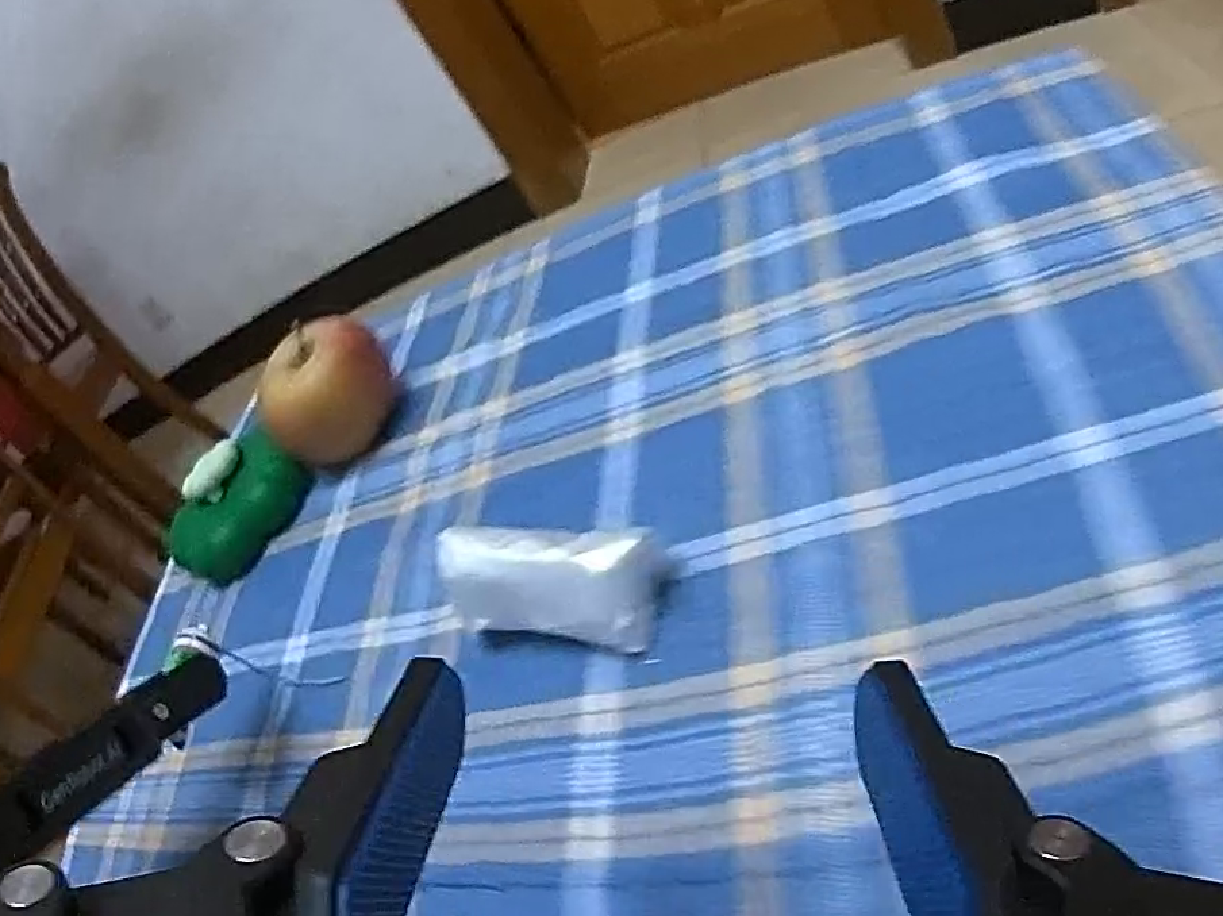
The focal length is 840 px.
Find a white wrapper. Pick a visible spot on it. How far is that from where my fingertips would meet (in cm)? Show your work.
Where the fingertips would meet: pixel (674, 690), depth ~ 12.9 cm
White wrapper: pixel (508, 581), depth ~ 24.2 cm
Ahead = object depth - fingertip depth = 24.2 - 12.9 = 11.3 cm
Right of the fingertips ~ -4.8 cm
Down from the fingertips ~ -0.1 cm
Distance = sqrt(ahead**2 + right**2 + down**2) = sqrt(11.3**2 + (-4.8)**2 + (-0.1)**2) = 12.3 cm
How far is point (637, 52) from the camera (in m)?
1.790
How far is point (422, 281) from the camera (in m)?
1.899
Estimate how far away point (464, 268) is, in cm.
182.1
